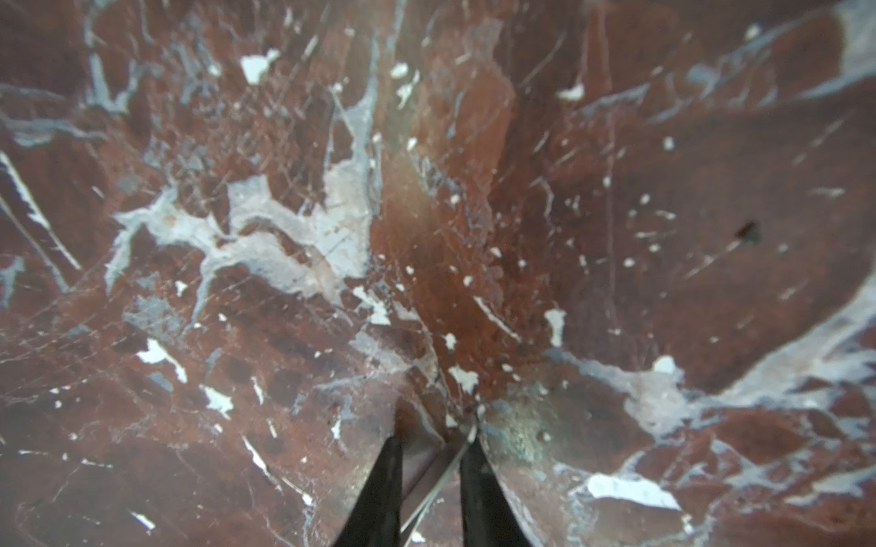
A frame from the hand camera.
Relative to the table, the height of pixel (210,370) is 0 mm.
